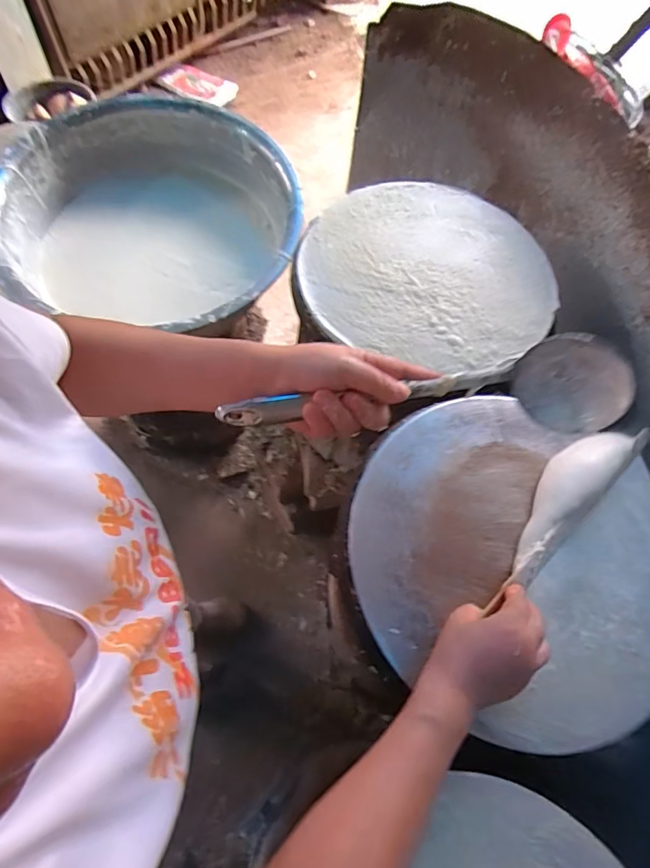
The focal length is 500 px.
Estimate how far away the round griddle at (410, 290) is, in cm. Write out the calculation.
Opposite edges: (292, 280), (557, 281)
Physical size ≈ 39.2 cm
Size in the image = √((557 - 292)² + (281 - 280)²) = 265 px
Distance = focal length × physical size / size in the image = 500 × 39.2 / 265 = 74.0 cm
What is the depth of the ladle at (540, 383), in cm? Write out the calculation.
Opposite edges: (216, 410), (630, 407)
Physical size ≈ 34.3 cm
Size in the image = √((630 - 216)² + (410 - 407)²) = 414 px
Distance = focal length × physical size / size in the image = 500 × 34.3 / 414 = 41.4 cm
